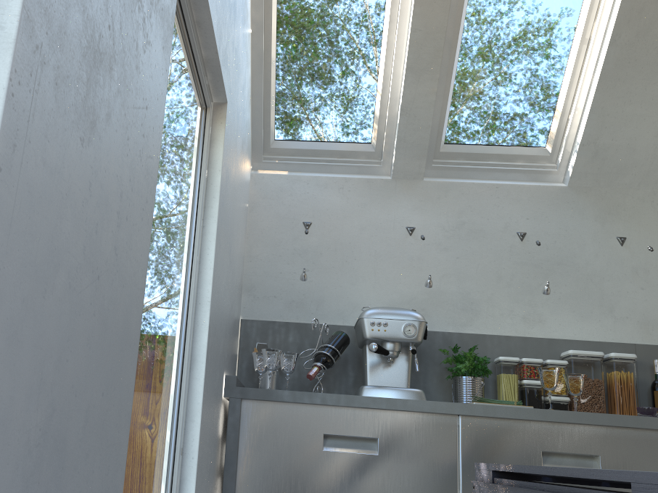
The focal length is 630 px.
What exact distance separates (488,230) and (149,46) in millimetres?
2742

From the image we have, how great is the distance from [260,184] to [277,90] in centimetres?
54

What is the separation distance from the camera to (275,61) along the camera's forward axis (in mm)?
3615

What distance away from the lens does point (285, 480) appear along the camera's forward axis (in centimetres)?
271

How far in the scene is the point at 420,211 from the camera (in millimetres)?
3733

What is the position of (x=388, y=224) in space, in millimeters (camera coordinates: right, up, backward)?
(332, 122, -3698)

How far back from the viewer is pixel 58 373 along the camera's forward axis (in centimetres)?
83

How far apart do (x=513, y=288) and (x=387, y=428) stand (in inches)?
48.5

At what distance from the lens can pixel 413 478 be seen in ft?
9.02

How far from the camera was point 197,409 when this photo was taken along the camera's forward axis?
218 cm

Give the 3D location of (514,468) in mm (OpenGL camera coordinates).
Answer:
(339, -414, -1210)

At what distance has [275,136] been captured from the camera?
3836 mm

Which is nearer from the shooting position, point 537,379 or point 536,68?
point 537,379

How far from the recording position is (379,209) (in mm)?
3723

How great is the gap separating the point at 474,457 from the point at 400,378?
0.55 meters

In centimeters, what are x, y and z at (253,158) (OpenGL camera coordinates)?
(-45, 52, -380)

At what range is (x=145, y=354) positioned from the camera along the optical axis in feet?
5.35

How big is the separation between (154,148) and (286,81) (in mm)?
2434

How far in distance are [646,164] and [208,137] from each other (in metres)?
2.54

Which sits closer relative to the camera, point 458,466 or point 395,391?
point 458,466

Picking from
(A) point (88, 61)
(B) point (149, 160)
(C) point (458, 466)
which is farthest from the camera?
(C) point (458, 466)

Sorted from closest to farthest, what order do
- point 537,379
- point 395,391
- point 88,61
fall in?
point 88,61 → point 395,391 → point 537,379

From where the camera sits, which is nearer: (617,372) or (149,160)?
(149,160)
